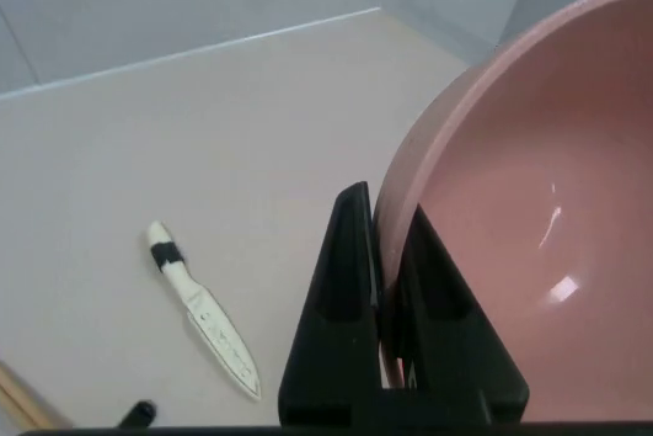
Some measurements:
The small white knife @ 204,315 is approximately 1.0 inches in width.
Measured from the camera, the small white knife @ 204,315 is 14.0 inches away.
